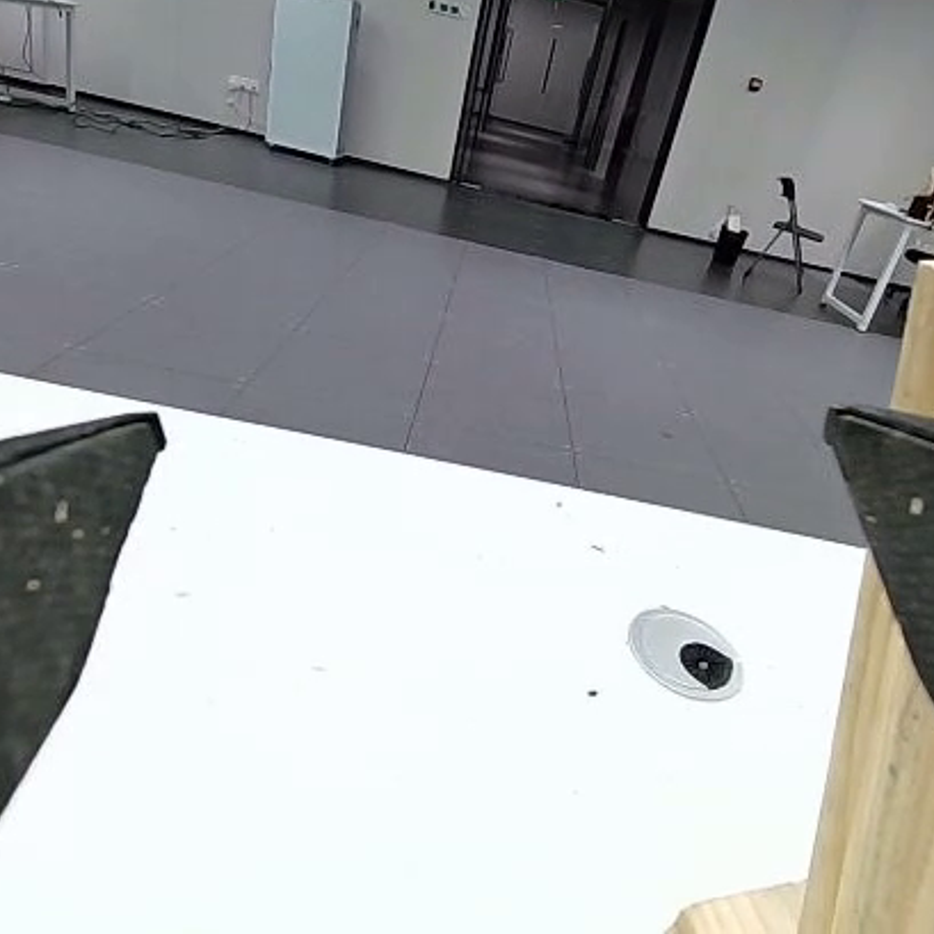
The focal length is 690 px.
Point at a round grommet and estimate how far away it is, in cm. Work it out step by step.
Position in the image: (688, 658)
Edges: (632, 628), (740, 682)
Apparent size = sqrt((740 - 632)^2 + (682 - 628)^2) = 121 px
Physical size ≈ 6.2 cm
Distance = focal length * physical size / apparent size = 690 * 6.2 / 121 = 35.4 cm
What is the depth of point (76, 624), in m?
0.08
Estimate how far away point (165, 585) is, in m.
0.33
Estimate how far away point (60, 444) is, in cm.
7.8
